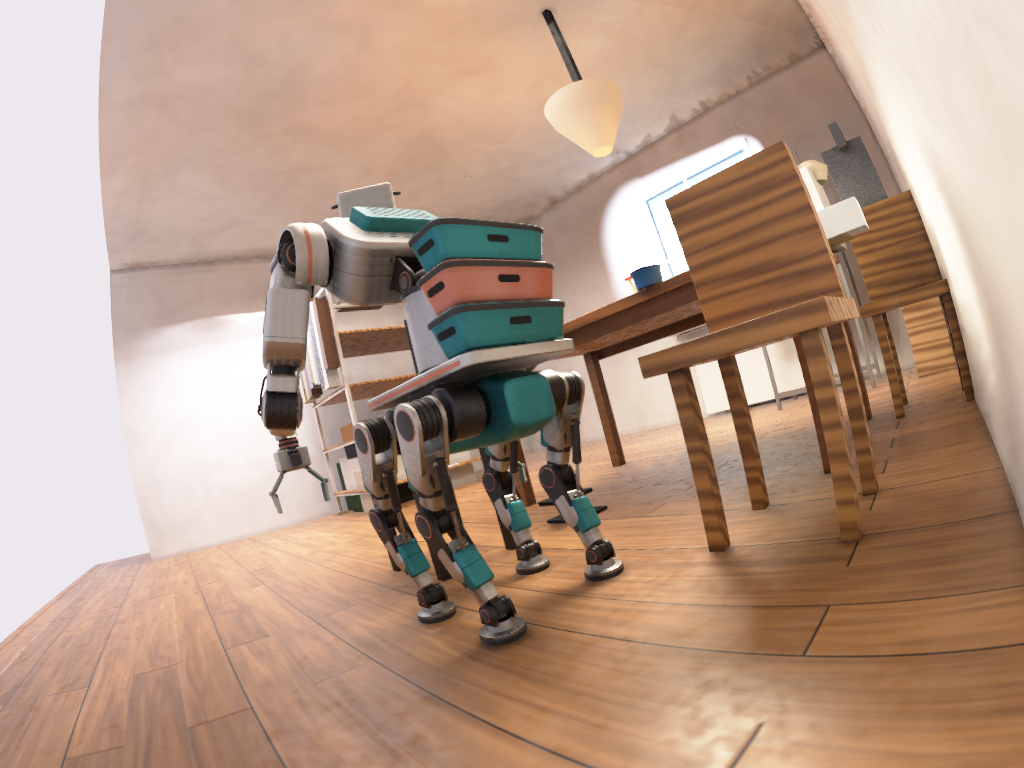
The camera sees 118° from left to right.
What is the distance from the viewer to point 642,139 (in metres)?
4.006

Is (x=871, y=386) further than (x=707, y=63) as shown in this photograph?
No

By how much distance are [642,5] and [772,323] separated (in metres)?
2.581

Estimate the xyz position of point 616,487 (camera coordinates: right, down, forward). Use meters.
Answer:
(0.480, 0.476, 2.210)

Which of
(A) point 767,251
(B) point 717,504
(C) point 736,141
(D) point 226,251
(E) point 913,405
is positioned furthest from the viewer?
(D) point 226,251

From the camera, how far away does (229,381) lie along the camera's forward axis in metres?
3.905

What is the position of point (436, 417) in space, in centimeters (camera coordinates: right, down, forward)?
(-14.0, 6.2, 90.8)

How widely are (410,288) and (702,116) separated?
3.809 m

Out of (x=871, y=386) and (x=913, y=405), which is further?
(x=871, y=386)

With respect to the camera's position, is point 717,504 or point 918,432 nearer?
point 717,504

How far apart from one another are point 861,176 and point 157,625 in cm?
345.9

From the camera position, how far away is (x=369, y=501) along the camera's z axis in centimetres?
353.9

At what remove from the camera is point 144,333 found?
3.459 m

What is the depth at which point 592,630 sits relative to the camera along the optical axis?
828 mm

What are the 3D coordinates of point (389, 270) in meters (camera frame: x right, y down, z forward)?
(-0.301, -0.279, 1.171)

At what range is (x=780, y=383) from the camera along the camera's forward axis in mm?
3401

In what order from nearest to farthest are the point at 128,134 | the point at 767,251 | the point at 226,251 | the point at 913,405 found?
the point at 767,251, the point at 913,405, the point at 128,134, the point at 226,251

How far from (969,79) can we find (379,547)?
7.901ft

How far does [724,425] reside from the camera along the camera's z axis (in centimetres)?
325.3

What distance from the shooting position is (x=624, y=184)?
14.449 ft

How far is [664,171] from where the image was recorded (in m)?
4.063

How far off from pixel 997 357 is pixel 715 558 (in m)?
0.730

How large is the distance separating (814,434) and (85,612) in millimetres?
3499
